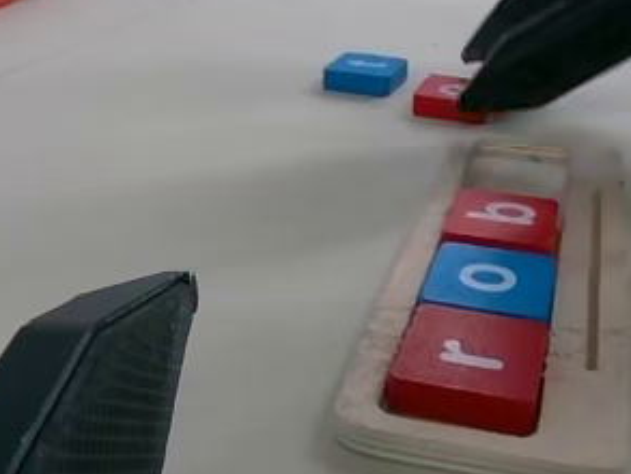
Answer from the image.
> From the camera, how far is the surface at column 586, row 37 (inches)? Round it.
11 inches.
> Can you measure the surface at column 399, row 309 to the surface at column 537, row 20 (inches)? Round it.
6 inches.
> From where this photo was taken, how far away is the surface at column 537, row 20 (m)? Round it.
0.29 metres.
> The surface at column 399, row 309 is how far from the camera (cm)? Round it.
20 centimetres.
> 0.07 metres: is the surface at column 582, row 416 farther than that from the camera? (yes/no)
Yes.
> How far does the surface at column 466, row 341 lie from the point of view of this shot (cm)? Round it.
18 centimetres.
